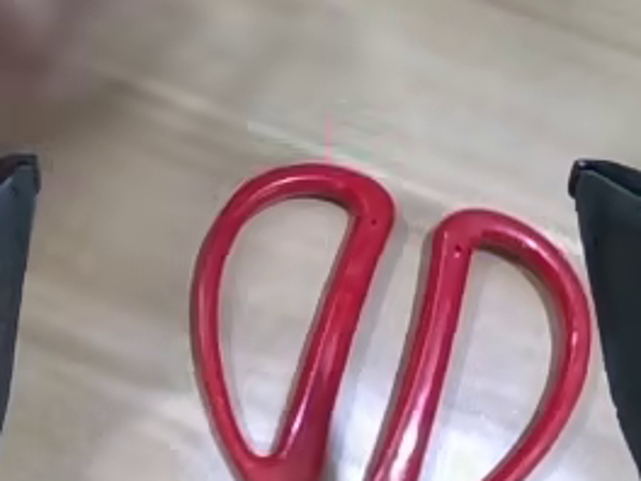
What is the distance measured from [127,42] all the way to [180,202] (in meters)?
0.051

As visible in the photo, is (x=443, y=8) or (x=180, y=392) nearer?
(x=180, y=392)

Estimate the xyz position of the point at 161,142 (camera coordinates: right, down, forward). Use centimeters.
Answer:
(-4.3, -2.7, 25.4)

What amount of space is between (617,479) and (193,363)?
104 mm

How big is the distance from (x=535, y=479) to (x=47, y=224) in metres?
0.134

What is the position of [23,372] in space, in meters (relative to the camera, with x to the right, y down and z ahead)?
(-0.072, 0.031, 0.229)

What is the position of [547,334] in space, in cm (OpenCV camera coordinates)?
(5.6, 2.3, 24.8)

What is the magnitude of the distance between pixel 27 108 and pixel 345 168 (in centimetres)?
8.7

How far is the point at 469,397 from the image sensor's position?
241 mm

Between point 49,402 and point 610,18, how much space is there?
0.190m

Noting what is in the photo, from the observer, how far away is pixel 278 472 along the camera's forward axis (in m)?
0.223

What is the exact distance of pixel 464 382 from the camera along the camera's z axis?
0.242 meters

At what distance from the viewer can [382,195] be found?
249 millimetres

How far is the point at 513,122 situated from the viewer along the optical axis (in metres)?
0.268

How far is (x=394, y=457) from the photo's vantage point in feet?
0.742

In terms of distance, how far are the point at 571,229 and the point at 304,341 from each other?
7.7cm

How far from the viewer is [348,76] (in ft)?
0.878

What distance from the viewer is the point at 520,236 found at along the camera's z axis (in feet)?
0.821

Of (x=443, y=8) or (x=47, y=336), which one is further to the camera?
(x=443, y=8)

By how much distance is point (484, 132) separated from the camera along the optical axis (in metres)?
0.266
